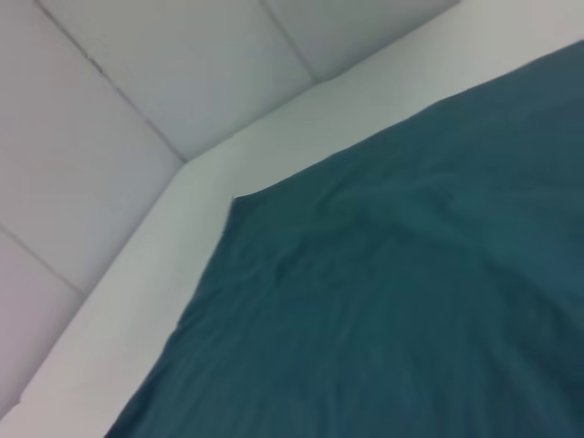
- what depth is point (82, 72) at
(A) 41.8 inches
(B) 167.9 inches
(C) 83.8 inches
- A
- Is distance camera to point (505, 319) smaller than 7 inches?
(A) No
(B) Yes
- A
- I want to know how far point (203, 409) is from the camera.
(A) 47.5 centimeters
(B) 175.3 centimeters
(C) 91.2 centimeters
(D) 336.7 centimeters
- A
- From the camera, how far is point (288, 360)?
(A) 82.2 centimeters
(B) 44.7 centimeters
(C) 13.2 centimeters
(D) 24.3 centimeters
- B
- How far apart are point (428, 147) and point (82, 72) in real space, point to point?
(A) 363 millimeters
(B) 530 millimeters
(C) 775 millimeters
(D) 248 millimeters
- C
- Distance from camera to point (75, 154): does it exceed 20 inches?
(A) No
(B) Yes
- B
